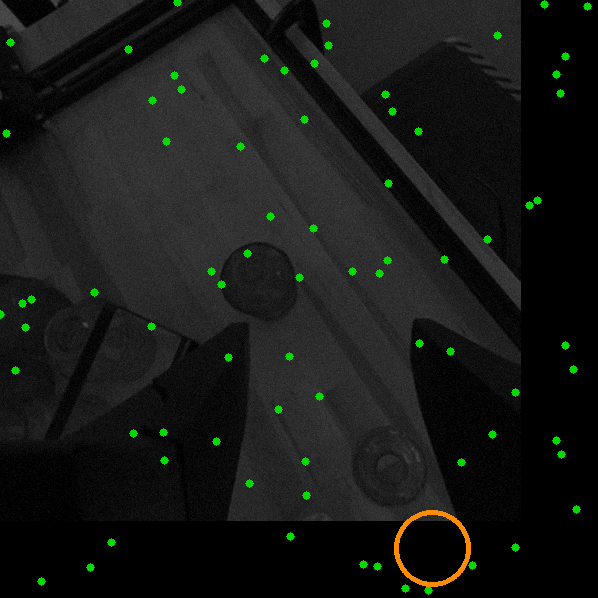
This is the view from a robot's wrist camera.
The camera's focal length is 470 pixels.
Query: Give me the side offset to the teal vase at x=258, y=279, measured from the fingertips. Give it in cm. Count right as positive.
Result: -3.7
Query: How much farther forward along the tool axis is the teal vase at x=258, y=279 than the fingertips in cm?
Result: 29.2
